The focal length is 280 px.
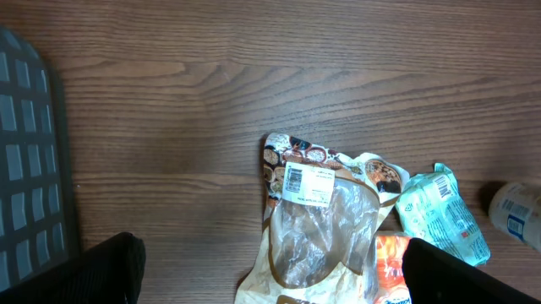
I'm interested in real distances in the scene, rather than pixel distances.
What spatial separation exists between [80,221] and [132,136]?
0.109 metres

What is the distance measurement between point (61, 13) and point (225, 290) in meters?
0.351

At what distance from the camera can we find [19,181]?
0.661 feet

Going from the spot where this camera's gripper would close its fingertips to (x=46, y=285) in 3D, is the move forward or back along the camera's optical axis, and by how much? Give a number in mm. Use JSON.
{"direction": "back", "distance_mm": 36}

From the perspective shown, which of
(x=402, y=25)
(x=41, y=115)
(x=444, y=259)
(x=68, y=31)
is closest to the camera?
(x=444, y=259)

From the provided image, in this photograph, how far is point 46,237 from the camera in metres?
0.229

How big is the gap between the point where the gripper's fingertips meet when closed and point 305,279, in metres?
0.212

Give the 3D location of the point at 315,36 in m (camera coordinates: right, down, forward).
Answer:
(0.050, -0.132, 0.312)

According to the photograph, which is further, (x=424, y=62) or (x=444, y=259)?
(x=424, y=62)

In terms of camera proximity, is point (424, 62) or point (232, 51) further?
point (424, 62)

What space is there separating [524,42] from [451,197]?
21.6 centimetres

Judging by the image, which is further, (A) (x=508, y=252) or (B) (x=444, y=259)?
(A) (x=508, y=252)

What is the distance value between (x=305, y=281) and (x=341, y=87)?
0.216m

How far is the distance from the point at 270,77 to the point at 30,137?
225mm

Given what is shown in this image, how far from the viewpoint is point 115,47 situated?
0.292 metres

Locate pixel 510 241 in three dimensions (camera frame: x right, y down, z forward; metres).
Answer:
(0.304, 0.113, 0.345)

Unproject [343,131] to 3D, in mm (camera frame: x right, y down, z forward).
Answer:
(83, -25, 319)

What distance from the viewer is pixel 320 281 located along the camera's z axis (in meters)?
0.279

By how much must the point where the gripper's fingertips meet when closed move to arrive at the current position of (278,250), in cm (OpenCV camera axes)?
(0.8, 7.1, 19.8)

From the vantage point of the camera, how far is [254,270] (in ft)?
1.022

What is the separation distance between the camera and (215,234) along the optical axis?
311 millimetres

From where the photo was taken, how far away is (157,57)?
297mm

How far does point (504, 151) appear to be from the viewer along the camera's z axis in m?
0.339

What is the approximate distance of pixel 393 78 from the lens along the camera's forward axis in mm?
322

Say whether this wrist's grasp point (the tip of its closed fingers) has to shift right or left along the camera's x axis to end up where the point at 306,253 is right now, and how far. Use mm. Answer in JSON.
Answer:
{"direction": "right", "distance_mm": 37}

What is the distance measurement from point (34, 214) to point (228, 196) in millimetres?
169

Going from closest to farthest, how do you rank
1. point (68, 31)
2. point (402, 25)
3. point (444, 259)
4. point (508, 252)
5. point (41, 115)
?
point (444, 259) < point (41, 115) < point (68, 31) < point (402, 25) < point (508, 252)
